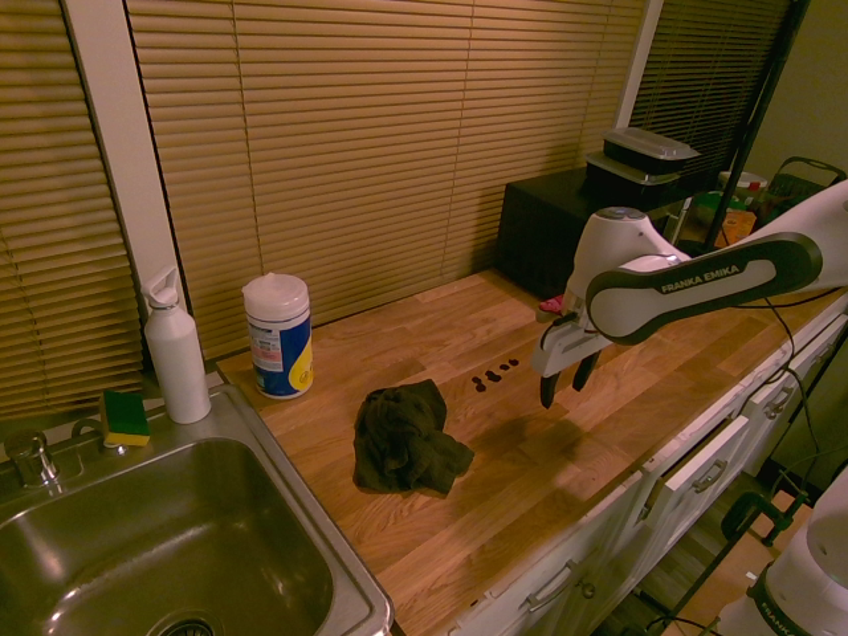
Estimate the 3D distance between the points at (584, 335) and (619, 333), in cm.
17.5
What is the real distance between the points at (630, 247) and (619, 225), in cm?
3.4
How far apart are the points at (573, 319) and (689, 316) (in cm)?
21.3
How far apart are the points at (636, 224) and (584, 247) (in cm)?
7.5
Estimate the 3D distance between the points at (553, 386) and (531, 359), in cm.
7.5
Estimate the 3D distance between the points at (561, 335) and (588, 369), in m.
0.168
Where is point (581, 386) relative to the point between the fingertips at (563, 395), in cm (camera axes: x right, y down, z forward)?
3.5, -1.4, 1.4
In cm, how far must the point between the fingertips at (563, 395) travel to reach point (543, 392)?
5.9
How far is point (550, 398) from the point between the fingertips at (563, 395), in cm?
5.9
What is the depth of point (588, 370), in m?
0.918
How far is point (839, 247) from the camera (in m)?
0.511
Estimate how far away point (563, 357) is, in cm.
81.5
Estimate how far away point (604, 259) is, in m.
0.733
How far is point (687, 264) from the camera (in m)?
0.594
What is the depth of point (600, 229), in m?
0.726
